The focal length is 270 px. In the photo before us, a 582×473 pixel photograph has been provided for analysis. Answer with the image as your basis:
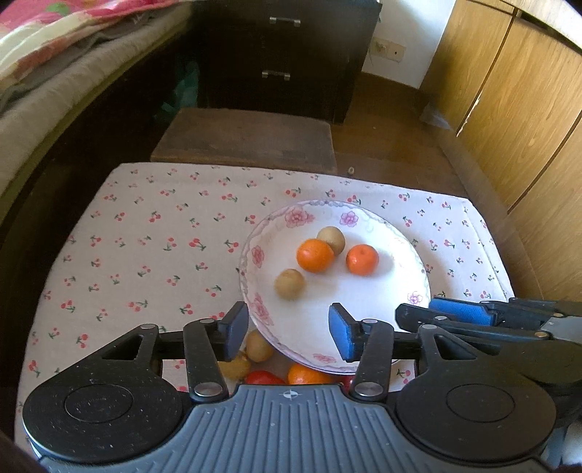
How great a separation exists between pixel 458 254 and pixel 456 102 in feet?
3.030

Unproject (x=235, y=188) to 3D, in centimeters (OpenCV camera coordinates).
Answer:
(-6.9, -7.2, 33.2)

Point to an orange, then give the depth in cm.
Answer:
(306, 375), 18.7 cm

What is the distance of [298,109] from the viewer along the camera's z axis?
34.63 inches

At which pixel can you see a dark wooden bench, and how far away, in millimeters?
(247, 135), 397 millimeters

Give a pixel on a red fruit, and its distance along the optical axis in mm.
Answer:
(264, 377), 185 mm

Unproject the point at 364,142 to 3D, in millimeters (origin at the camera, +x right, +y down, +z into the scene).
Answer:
(264, -368, 896)

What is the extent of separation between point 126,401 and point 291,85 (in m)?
0.947

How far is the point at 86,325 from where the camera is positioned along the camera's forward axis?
192 millimetres

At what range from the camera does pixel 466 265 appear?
0.309 meters

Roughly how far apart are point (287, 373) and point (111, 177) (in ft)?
1.104

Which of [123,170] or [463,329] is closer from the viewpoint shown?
[463,329]

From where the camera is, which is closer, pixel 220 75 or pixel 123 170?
pixel 123 170

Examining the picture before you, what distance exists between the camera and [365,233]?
297 millimetres

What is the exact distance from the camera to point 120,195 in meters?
0.295

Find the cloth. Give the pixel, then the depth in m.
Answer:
[146, 255], 0.253 m

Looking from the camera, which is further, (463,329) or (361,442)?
(463,329)

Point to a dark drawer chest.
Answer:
[280,55]

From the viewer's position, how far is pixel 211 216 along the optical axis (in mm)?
301

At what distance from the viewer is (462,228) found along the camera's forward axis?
1.147 feet

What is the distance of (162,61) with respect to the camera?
0.485m

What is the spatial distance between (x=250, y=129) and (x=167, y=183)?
168 mm
